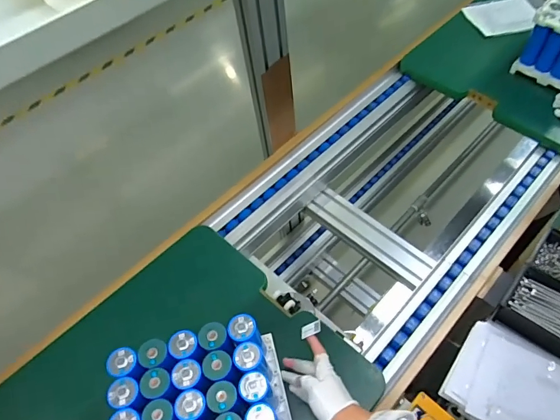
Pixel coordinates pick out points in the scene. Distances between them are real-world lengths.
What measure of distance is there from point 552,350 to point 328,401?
426 mm

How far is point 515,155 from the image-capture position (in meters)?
1.546

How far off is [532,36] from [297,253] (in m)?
0.877

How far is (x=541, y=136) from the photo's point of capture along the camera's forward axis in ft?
3.228

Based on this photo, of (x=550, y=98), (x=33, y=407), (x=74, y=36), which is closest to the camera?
(x=33, y=407)

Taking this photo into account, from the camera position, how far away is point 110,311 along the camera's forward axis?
77.6cm

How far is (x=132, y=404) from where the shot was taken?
1.780 feet

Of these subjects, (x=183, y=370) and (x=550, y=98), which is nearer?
(x=183, y=370)

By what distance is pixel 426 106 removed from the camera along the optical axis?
1.480 meters

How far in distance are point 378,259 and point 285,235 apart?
42.2cm

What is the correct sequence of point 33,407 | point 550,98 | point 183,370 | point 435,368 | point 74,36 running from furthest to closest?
point 74,36, point 550,98, point 435,368, point 33,407, point 183,370

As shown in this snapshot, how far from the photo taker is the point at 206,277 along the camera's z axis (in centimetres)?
81.6

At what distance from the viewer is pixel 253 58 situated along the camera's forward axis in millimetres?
802

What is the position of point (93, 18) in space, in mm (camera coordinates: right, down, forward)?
(-944, -970, 2299)

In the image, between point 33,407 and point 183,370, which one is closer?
point 183,370

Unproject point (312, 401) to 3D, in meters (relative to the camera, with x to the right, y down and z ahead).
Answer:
(0.047, 0.272, 0.554)

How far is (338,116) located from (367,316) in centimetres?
57.9

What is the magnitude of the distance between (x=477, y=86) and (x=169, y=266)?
0.919 m

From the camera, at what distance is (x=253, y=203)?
37.16 inches

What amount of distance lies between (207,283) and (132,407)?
0.970 feet

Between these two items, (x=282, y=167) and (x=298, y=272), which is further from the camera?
(x=298, y=272)

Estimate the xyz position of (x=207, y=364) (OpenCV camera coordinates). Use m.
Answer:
(-0.099, 0.214, 0.560)

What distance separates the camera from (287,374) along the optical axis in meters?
0.664
